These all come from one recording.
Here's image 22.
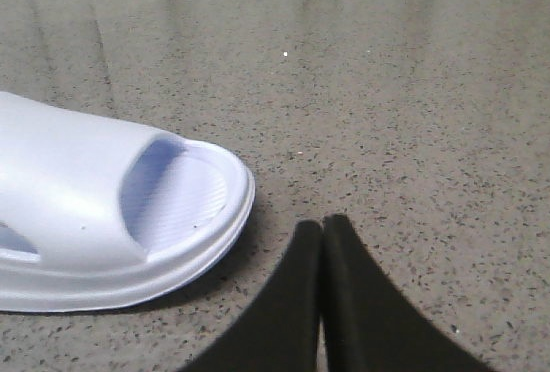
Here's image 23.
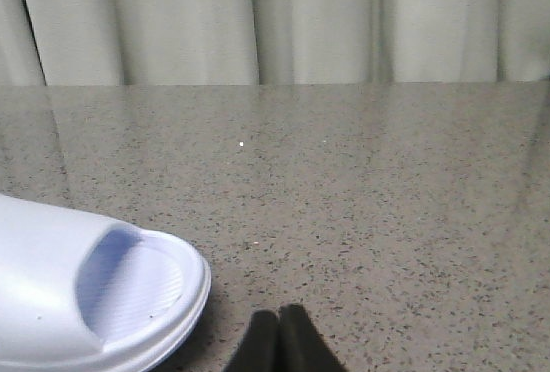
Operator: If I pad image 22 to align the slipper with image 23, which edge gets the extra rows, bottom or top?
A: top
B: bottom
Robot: A
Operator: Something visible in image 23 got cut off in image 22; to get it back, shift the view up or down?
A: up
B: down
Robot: A
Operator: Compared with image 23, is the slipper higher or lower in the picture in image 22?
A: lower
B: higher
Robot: B
